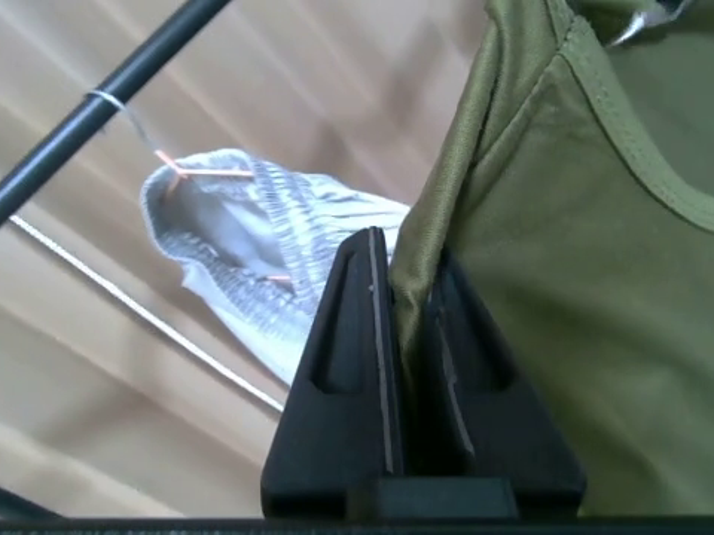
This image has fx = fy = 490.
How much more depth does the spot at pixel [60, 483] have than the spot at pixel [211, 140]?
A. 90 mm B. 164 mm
A
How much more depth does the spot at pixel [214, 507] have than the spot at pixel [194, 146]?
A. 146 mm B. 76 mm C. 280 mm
C
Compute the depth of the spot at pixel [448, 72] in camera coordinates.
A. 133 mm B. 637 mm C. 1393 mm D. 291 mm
B
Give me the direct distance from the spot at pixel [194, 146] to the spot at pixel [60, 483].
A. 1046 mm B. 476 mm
B
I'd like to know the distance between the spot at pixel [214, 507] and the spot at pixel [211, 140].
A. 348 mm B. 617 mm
B
